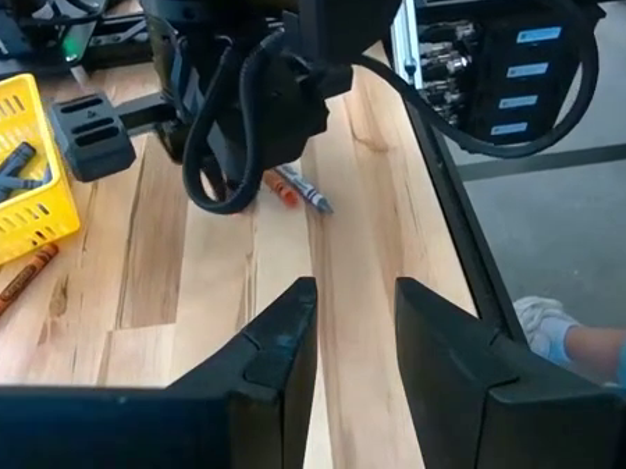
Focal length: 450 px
Q1. Sweeping a sheet leftward across the whole view, which ends up covered first: the orange-red crayon @ 45,253 or the grey crayon @ 305,188?
[A] the orange-red crayon
[B] the grey crayon
A1. B

Q2. If this photo were flipped left to right, would the orange-red crayon @ 45,253 appear to the right or left of the grey crayon @ 305,188?
[A] right
[B] left
A2. A

